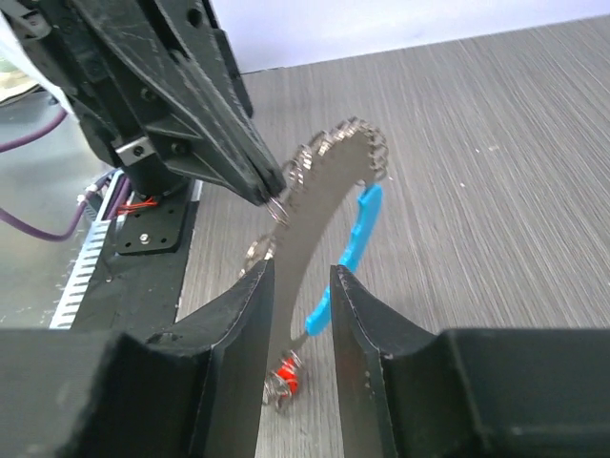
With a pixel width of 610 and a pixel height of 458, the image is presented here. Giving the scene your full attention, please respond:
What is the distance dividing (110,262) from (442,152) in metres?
0.378

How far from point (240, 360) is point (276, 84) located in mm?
537

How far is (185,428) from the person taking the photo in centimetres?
5.4

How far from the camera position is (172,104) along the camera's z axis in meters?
0.152

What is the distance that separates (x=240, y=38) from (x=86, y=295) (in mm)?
470

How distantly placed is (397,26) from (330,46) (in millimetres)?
113

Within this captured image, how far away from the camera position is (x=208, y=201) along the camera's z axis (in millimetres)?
426

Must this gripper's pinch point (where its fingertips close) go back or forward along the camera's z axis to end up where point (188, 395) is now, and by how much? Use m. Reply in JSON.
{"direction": "back", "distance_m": 0.096}

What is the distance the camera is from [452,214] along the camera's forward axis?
0.363m

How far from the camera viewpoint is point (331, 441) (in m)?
0.258

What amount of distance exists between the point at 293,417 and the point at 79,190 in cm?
39.0

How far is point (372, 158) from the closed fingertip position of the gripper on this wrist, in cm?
9.1

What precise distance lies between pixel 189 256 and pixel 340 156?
0.812ft

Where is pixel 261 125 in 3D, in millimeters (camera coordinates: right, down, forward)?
(-60, -138, 500)

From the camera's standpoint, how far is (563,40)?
51.0 cm

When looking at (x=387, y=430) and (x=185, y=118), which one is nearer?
(x=387, y=430)

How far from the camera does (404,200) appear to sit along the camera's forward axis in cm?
38.2

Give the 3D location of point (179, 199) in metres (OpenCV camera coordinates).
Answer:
(-0.143, -0.032, 0.419)

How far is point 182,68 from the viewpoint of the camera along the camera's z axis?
0.155 m

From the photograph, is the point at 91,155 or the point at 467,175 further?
the point at 91,155

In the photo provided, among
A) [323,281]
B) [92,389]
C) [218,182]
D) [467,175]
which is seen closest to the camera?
[92,389]

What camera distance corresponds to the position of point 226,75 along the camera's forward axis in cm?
15.8

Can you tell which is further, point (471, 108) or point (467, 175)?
point (471, 108)

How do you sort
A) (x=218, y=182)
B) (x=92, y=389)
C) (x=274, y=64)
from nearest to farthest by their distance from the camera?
1. (x=92, y=389)
2. (x=218, y=182)
3. (x=274, y=64)

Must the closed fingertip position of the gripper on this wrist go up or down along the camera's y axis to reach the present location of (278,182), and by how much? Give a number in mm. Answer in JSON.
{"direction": "up", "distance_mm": 37}

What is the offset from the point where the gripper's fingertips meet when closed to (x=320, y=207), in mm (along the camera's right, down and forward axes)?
(10, -28, 36)

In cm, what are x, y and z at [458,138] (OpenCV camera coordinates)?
(17.4, -10.3, 42.5)
